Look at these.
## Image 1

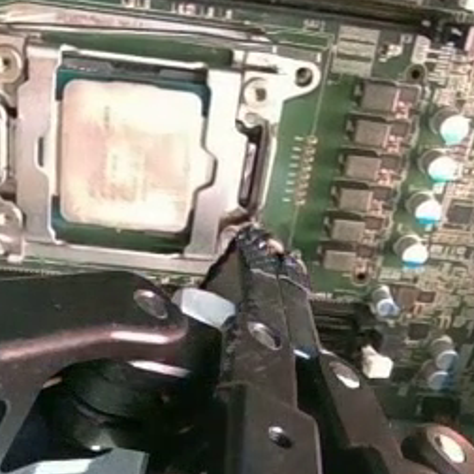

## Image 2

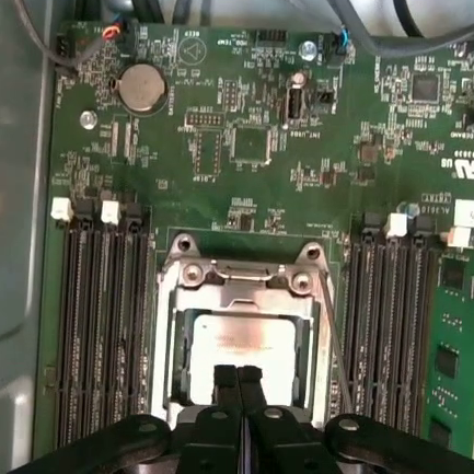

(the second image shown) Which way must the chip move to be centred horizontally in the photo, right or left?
Left

